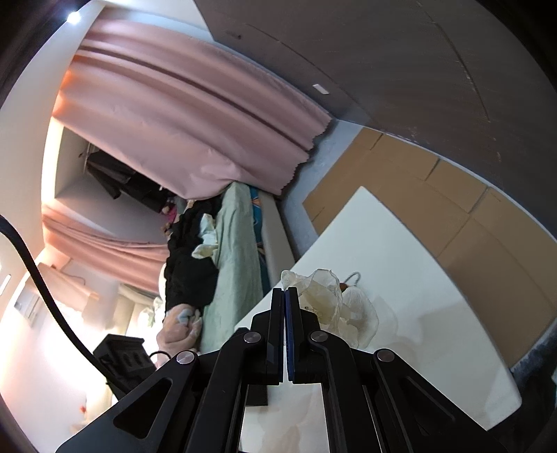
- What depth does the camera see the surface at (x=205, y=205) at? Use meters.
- approximately 1.39 m
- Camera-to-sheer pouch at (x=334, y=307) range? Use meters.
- approximately 0.14 m
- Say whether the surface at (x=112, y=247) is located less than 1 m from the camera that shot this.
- no
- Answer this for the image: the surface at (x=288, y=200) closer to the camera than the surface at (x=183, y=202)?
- yes
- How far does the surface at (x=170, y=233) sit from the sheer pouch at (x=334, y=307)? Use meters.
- approximately 2.46 m
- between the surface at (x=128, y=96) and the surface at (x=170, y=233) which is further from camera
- the surface at (x=170, y=233)
